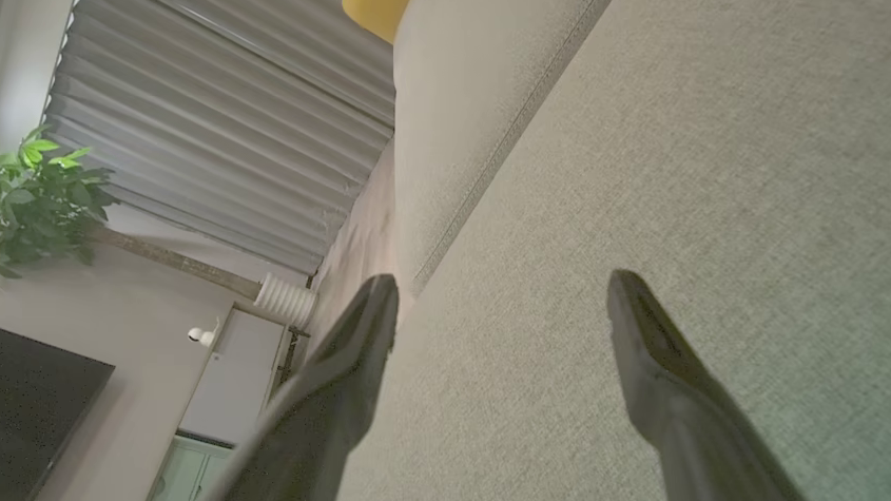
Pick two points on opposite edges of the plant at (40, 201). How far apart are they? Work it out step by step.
Actual size ~ 77.1 cm
Edges: (9, 277), (62, 148)
Size in the image = sqrt((62 - 9)**2 + (277 - 148)**2) = 139 px
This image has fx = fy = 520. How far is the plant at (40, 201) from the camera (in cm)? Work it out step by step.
Distance = focal length * actual size / size in the image = 520 * 77.1 / 139 = 288.4 cm
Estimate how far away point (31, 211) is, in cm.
276.1
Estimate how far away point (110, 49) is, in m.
3.244
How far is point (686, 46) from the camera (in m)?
0.244
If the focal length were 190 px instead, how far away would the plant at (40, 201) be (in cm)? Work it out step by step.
Distance = focal length * actual size / size in the image = 190 * 77.1 / 139 = 105.4 cm
